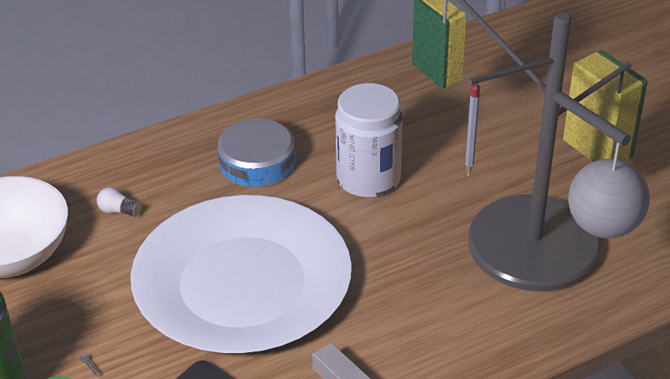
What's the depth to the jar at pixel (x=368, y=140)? Approximately 131 cm
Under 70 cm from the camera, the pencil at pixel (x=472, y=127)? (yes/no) No
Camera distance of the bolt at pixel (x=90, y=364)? Approximately 119 cm
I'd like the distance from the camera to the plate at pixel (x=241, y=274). Approximately 128 cm
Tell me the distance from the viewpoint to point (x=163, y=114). Approximately 278 cm
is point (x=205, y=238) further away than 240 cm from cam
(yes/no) No
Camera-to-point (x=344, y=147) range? Approximately 133 cm
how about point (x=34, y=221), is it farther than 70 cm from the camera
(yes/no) Yes
